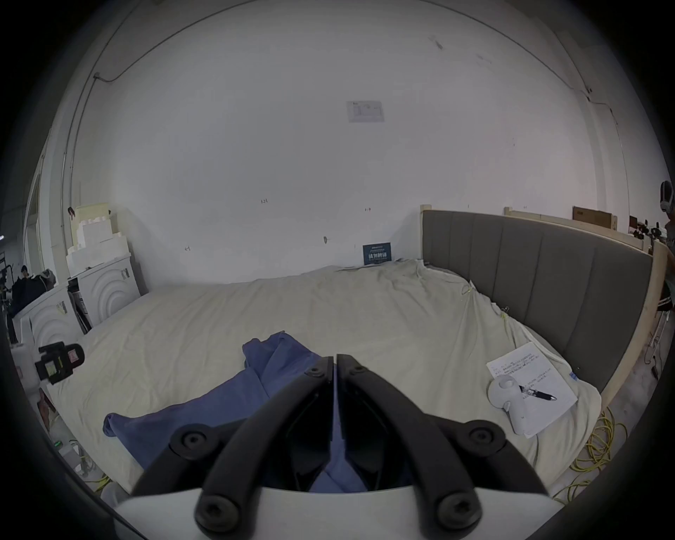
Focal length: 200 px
shirt visible? Reply YES or NO.
=> YES
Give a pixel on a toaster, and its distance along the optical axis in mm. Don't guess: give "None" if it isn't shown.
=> None
what is distance of the spot at column 281, row 155 to the camera
Use mm. Number only.
=> 1032
